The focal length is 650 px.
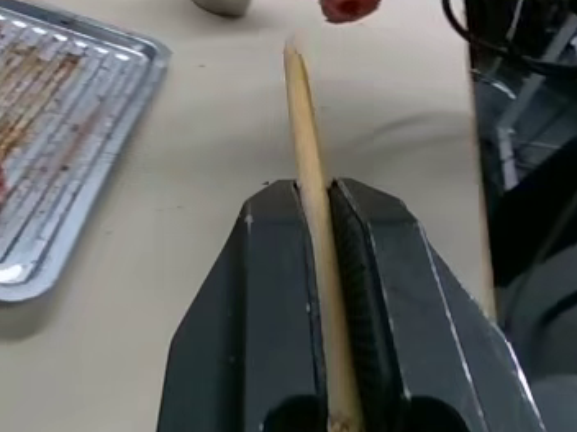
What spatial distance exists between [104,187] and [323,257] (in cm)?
20.9

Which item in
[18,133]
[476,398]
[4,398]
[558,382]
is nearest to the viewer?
[476,398]

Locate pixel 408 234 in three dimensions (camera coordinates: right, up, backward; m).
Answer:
(0.014, -0.002, -0.078)

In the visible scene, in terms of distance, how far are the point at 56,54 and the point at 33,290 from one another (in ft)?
0.60

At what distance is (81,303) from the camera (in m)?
0.23

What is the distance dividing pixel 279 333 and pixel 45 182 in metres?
0.23

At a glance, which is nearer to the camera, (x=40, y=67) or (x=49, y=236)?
(x=49, y=236)

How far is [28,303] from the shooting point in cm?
22.0

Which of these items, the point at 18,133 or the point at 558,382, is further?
the point at 558,382

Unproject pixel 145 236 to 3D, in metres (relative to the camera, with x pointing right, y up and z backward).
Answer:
(-0.060, -0.008, -0.264)

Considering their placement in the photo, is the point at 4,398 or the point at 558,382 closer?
the point at 4,398

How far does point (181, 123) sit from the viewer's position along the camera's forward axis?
338 millimetres

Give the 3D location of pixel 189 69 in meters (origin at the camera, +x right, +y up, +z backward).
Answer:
(-0.062, 0.090, -0.386)

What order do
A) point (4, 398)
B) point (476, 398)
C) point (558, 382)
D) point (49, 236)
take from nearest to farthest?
point (476, 398) < point (4, 398) < point (49, 236) < point (558, 382)

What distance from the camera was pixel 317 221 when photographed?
9.0cm

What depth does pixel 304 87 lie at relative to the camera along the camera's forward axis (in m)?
0.15

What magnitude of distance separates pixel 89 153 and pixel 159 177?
34mm

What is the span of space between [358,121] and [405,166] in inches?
1.82

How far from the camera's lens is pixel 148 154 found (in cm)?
30.9

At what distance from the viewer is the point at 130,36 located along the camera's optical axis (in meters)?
0.38

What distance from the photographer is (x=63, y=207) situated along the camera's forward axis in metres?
0.26

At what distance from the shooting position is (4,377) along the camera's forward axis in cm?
19.7

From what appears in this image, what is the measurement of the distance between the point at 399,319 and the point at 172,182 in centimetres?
24.2
